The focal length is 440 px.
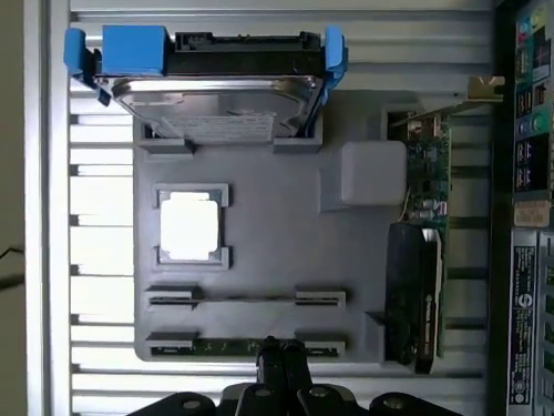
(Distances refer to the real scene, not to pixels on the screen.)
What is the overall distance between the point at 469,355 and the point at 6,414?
1.269m

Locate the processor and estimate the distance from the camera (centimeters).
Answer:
(190, 227), 31.6 centimeters

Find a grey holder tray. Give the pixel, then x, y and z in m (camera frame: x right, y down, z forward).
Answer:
(270, 241), at (-0.005, 0.025, 0.331)

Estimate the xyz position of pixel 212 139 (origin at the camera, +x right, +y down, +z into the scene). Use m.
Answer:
(-0.045, -0.047, 0.299)

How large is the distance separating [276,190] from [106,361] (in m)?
0.191

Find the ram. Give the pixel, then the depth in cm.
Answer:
(226, 346), 31.9 cm

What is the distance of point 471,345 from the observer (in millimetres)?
343

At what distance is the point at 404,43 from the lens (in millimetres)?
348

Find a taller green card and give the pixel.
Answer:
(428,180)

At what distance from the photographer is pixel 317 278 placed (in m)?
0.331

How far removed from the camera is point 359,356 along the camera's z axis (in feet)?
1.086

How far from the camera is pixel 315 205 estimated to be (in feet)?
1.092

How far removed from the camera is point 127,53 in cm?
18.0

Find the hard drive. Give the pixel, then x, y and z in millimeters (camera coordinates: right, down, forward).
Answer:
[215,87], at (-27, -52, 190)

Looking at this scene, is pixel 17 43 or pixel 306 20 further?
pixel 17 43

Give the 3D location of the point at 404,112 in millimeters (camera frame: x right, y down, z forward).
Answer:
(84, -63, 299)

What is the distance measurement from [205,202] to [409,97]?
0.575ft

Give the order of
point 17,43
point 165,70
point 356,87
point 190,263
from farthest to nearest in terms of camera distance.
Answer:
1. point 17,43
2. point 356,87
3. point 190,263
4. point 165,70

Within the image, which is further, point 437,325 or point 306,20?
point 306,20

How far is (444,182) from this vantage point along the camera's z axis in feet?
0.858

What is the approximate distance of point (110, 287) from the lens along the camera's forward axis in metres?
0.334

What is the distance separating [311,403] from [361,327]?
237mm
